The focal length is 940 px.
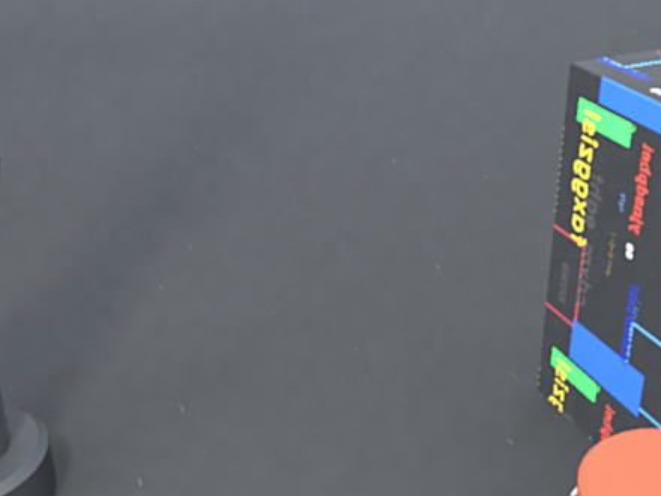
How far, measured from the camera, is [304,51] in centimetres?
115.7

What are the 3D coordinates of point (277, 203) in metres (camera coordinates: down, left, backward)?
(-0.037, 0.043, -0.781)

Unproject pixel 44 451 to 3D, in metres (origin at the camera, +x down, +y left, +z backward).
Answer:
(0.098, 0.137, -0.471)

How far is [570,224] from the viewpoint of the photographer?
1.592ft

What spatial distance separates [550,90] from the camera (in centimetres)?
102.3

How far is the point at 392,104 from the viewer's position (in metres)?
0.99

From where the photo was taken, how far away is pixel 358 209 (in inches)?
30.27

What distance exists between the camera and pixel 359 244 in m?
0.72

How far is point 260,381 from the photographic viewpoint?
0.57 metres

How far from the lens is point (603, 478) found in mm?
312

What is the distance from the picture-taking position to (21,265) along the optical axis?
69.9 centimetres

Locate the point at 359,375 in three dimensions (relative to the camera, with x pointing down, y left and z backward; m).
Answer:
(0.076, -0.018, -0.571)

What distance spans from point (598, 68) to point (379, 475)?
236 millimetres
